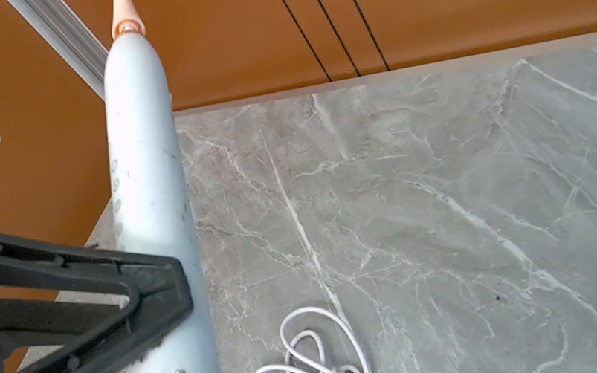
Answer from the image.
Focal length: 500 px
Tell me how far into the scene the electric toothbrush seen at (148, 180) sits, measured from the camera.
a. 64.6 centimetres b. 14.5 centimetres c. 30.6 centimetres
b
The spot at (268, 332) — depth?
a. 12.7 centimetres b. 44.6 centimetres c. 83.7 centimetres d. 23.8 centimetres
b
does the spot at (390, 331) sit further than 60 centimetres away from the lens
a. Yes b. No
b
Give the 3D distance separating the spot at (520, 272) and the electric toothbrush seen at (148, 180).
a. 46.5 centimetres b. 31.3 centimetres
b
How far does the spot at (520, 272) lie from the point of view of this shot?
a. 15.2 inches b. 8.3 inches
a
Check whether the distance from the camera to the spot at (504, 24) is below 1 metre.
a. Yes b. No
a
